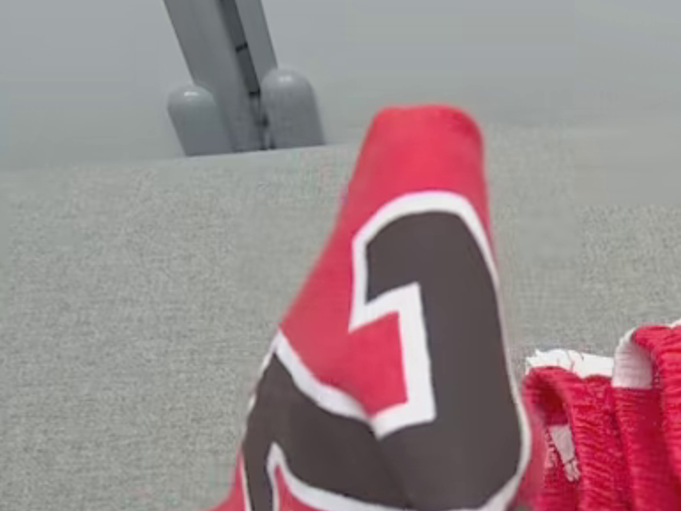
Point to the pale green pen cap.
No pale green pen cap in view, so I can't say.
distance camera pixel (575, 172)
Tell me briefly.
It's roughly 39.3 cm from the lens.
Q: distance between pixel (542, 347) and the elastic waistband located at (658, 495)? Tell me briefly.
Close to 8.8 cm.
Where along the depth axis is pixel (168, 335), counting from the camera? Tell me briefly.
34.7 cm or so.
